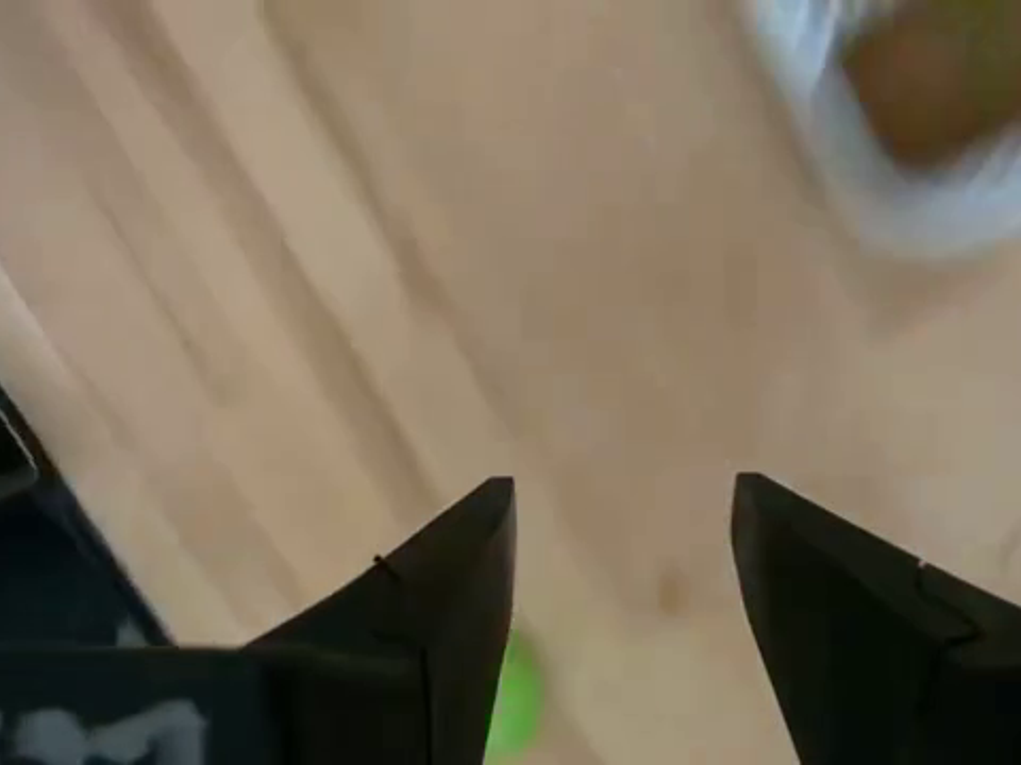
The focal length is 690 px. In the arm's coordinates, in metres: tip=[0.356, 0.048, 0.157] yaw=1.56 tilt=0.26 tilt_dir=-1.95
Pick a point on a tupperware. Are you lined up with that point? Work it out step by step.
Tupperware: at (919, 209)
Going straight down, the gripper lands at: (688, 324)
Error right in the picture ≈ 0.077 m
Error up in the picture ≈ 0.044 m
Picture right, in the arm's axes = (cos(yaw), sin(yaw)) = (cos(1.56), sin(1.56)) = (0.011, 1.000)
Picture up, in the arm's axes = (-sin(yaw), cos(yaw)) = (-1.000, 0.011)
Move = error right × picture right + error up × picture up = 0.077 × (0.011, 1.000) + 0.044 × (-1.000, 0.011) = (-0.043, 0.077) m
Goal = tip + move = (0.356, 0.048) + (-0.043, 0.077) = (0.313, 0.125) m
Length of the move = √((-0.043)² + 0.077²) = 0.088 m
Lined up (within 0.02 m)? 0.088 ≥ 0.02, so no
